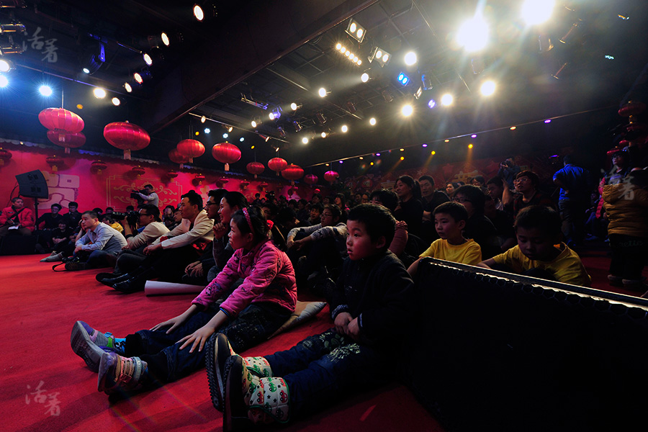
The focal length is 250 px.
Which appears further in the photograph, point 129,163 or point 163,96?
point 129,163

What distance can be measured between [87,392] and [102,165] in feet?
27.9

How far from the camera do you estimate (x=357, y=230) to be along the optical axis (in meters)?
1.28

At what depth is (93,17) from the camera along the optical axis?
13.8ft

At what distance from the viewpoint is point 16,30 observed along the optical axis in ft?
12.6

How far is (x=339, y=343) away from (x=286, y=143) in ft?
34.8

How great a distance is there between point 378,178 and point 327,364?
11.6 meters

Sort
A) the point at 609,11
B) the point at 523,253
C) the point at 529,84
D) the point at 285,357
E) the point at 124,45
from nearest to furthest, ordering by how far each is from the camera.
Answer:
the point at 285,357 → the point at 523,253 → the point at 609,11 → the point at 124,45 → the point at 529,84

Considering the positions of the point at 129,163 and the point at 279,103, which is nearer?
the point at 279,103

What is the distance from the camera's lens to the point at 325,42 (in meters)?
4.75

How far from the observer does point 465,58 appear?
15.1 ft

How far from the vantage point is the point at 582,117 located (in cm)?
593

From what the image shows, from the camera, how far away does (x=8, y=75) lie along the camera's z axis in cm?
567

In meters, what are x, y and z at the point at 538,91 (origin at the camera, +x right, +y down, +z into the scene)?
(4.86, -2.81, 5.66)

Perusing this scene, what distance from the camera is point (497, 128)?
634 cm

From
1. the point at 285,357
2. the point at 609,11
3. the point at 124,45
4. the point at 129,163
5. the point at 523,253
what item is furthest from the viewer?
the point at 129,163

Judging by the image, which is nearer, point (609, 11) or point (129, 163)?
point (609, 11)

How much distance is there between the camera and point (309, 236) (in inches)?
116

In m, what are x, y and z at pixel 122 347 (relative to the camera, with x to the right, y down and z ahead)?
(-1.17, 0.76, 1.45)

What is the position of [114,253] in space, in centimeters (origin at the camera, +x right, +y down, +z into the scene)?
(-364, 64, 435)

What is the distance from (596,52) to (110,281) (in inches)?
329

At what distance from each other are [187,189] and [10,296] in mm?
7367

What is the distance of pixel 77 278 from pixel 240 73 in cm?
411
